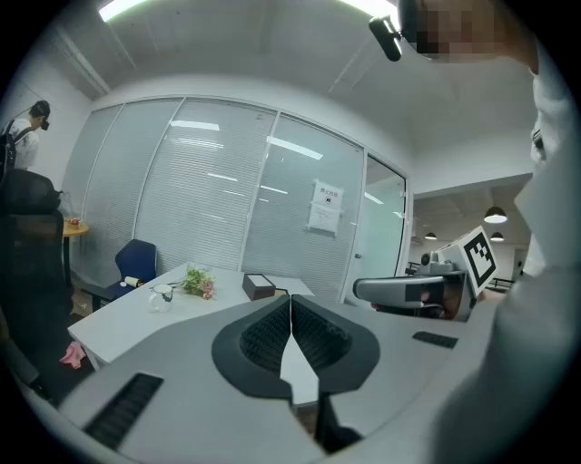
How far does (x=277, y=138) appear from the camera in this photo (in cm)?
121.4

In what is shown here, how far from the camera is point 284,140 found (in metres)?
1.232

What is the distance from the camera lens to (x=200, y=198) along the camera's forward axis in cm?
104.4

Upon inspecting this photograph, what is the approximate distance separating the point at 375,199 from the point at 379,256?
73.7cm

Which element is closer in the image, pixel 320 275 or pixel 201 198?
pixel 201 198

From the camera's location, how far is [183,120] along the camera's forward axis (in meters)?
0.976

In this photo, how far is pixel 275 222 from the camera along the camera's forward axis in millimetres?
1207

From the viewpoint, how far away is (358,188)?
1437 millimetres

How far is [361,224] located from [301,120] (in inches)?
53.16

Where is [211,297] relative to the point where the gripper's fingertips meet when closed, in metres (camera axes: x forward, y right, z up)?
(0.479, -0.403, -0.294)

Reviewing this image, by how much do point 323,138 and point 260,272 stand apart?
154.7 centimetres

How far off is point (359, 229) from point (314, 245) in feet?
1.856

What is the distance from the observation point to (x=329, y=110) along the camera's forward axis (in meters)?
1.383

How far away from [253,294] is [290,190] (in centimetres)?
93.0

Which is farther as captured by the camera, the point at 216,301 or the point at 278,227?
the point at 278,227

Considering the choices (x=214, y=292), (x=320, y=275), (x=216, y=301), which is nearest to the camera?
(x=216, y=301)

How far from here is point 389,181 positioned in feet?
5.583

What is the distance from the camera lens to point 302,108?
1.294 m

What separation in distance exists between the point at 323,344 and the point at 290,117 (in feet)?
5.713

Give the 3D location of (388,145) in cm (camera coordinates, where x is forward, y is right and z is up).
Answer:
(163.0, 148.9, 127.0)

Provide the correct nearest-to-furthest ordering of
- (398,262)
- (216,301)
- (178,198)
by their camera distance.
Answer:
(216,301)
(178,198)
(398,262)

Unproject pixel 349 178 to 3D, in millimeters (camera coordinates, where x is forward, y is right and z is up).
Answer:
(1413, 671, 569)

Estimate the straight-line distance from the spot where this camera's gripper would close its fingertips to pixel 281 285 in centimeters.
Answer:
94.5

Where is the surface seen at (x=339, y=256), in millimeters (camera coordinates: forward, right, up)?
(1361, 518, -284)

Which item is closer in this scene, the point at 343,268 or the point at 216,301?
the point at 216,301

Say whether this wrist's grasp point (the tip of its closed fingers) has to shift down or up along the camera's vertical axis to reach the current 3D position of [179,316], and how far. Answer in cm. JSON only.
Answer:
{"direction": "down", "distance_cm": 28.1}

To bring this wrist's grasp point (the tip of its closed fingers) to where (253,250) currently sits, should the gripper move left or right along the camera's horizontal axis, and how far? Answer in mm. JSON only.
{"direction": "left", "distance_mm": 323}
